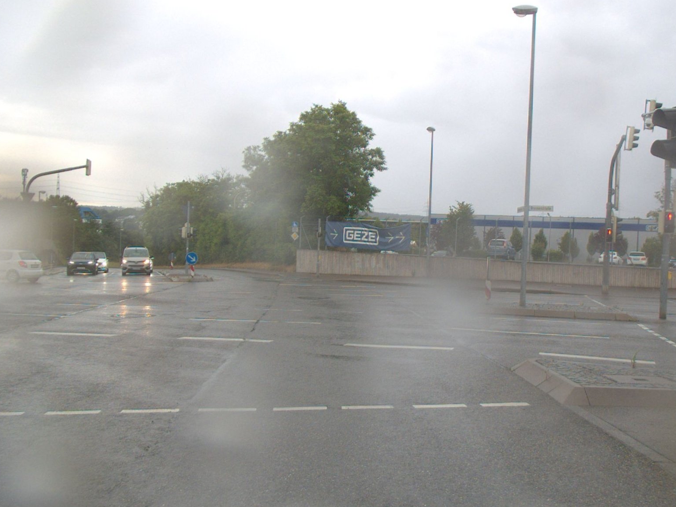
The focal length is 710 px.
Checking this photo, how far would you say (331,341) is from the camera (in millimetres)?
11979

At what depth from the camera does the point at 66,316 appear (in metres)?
17.2

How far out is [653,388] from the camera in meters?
7.36

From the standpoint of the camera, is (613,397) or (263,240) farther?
(263,240)

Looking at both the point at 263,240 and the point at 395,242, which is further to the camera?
the point at 263,240

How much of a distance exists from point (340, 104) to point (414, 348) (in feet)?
131

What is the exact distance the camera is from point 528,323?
15.9 metres

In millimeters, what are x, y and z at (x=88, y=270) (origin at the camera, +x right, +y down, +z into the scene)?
(-16356, 1076, 47399)

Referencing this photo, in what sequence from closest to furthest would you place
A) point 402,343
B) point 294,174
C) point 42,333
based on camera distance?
1. point 402,343
2. point 42,333
3. point 294,174

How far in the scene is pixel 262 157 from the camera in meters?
58.9

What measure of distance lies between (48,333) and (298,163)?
123 feet

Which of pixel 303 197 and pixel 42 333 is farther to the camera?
pixel 303 197

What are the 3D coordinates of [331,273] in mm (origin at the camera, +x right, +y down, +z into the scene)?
(-378, 1220, 44867)

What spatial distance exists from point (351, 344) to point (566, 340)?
4.07 meters

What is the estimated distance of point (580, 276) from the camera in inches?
1336

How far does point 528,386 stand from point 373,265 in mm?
34329

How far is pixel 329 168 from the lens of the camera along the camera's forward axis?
158 ft

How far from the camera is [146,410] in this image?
22.7ft

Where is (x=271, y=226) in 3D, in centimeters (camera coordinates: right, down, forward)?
(-564, -222, 6063)

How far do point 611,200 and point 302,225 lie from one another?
2190 cm

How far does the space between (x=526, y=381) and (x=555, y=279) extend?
27.5m

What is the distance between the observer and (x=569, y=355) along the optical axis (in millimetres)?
10657

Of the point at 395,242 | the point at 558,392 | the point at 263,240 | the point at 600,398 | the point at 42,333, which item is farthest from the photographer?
the point at 263,240
